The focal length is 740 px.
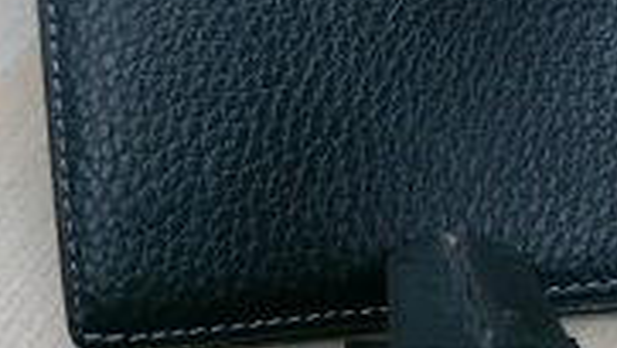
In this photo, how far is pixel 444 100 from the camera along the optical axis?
0.331 ft

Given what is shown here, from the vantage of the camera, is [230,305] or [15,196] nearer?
[230,305]

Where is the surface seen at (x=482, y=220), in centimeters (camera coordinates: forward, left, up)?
(9.5, -2.3, -0.6)

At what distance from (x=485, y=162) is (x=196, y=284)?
4.5cm

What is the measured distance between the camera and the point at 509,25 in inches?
3.94

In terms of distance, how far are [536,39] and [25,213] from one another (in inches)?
3.47

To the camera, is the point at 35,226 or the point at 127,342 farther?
the point at 35,226

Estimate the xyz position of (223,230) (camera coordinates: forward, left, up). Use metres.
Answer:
(0.112, 0.012, -0.009)

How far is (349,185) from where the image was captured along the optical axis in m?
0.101

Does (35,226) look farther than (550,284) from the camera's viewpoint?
Yes

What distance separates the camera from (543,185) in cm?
10.7

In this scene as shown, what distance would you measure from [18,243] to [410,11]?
74 mm

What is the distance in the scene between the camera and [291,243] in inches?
3.88

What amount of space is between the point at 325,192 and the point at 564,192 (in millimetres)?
37

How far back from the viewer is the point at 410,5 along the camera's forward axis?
0.351 ft

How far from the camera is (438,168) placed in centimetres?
9.9

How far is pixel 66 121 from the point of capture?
0.346ft

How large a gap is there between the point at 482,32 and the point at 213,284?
52 millimetres

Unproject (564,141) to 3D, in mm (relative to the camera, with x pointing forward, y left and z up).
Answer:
(105, -37, 5)

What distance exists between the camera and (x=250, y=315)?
0.109 metres
